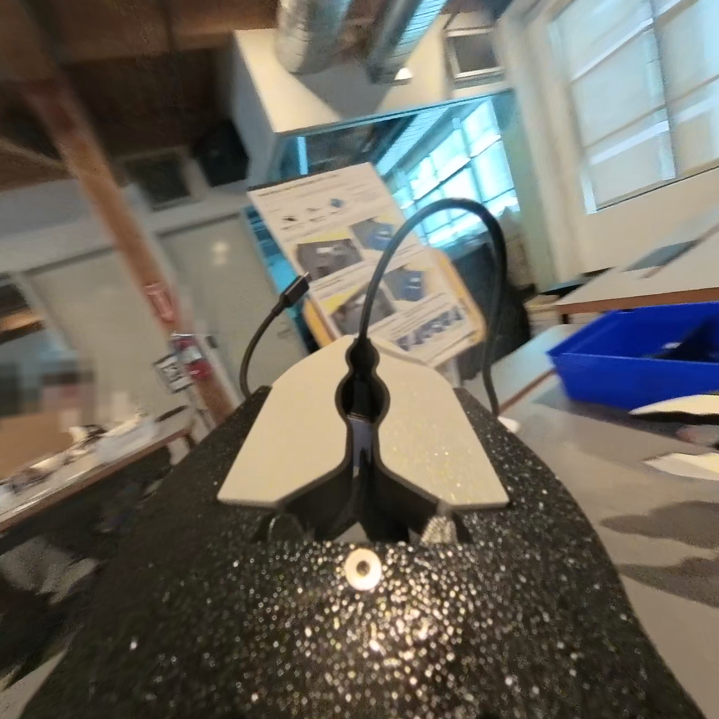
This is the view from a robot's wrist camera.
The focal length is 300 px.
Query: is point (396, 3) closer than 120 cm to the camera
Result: No.
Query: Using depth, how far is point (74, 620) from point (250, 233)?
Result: 3617 mm.
